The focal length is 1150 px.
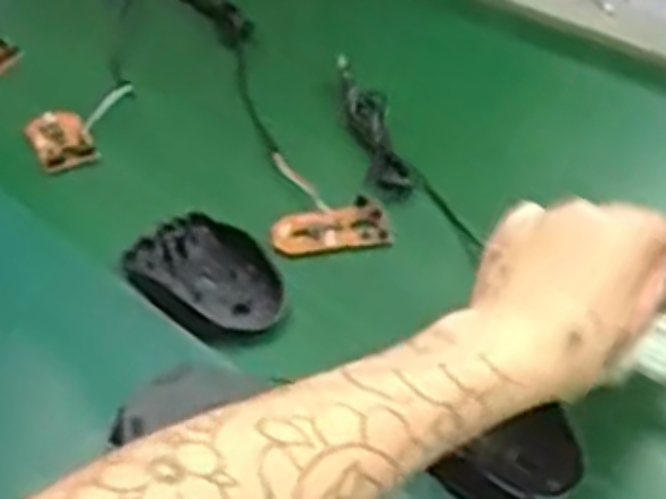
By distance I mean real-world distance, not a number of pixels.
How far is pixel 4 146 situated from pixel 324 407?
0.575 meters

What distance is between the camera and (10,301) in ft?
2.132

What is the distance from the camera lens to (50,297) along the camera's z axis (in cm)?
66.6

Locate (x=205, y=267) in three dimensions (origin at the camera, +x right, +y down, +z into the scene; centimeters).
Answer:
(-7.5, 1.1, 67.1)

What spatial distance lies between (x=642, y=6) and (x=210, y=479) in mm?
647

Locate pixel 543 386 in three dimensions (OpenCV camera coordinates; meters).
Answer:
(0.086, 0.056, 0.469)

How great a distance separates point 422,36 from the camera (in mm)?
1040

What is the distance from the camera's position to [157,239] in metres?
0.687

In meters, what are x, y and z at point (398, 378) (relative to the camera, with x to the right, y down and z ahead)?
(0.024, 0.048, 0.424)

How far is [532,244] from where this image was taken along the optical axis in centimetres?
51.1

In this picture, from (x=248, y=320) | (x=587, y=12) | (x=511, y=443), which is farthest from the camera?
(x=587, y=12)

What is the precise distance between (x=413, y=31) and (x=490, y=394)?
0.651 m

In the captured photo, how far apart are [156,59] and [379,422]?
58.6 centimetres

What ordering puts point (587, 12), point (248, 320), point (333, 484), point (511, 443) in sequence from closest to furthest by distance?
point (333, 484) < point (511, 443) < point (248, 320) < point (587, 12)

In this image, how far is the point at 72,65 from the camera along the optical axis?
913 mm

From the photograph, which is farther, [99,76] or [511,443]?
[99,76]

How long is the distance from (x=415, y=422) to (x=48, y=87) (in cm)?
59.2

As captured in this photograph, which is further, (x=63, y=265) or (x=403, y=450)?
(x=63, y=265)

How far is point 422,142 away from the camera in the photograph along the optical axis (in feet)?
3.521

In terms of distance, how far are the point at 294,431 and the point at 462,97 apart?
0.699 meters

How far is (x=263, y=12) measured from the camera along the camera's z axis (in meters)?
1.052

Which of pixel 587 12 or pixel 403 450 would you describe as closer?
pixel 403 450

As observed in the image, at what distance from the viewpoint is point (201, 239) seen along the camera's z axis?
686mm
